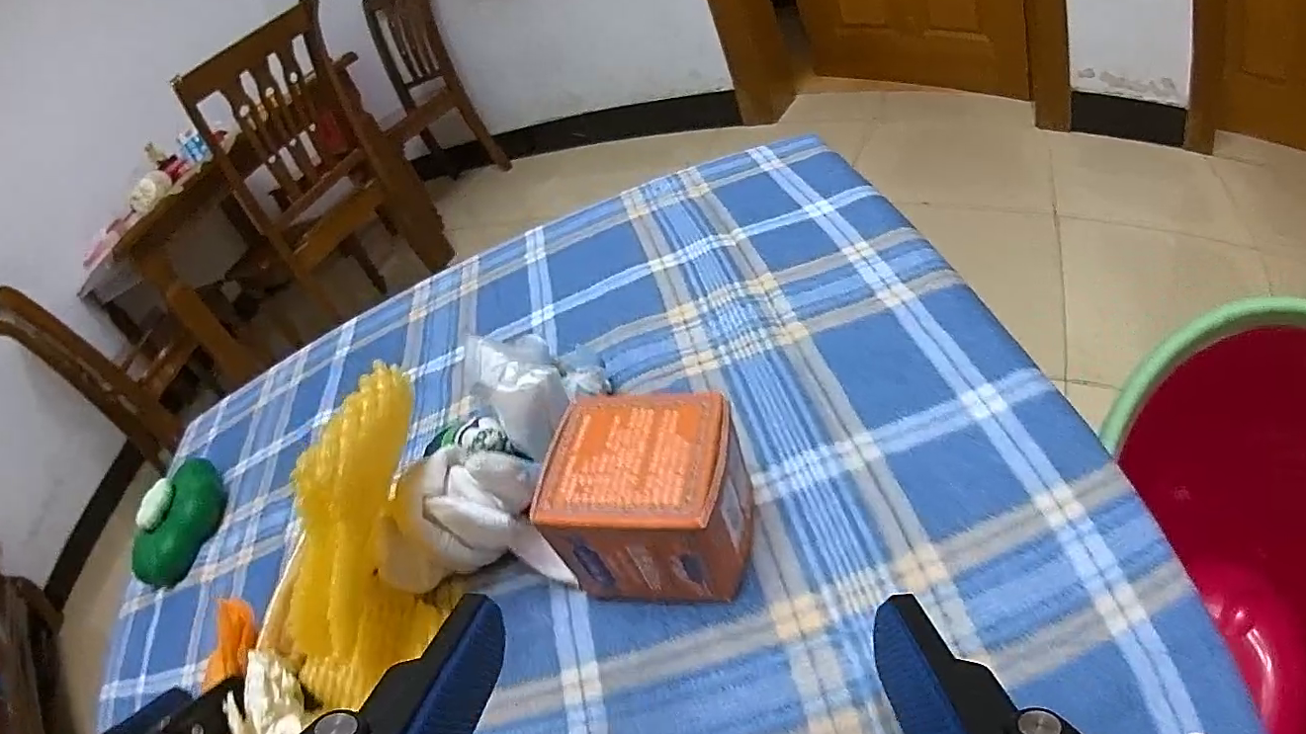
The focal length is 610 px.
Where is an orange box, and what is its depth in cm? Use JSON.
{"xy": [645, 495], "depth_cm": 15.1}
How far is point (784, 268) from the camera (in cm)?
26.8
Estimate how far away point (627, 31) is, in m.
1.58
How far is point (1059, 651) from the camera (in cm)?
13.3
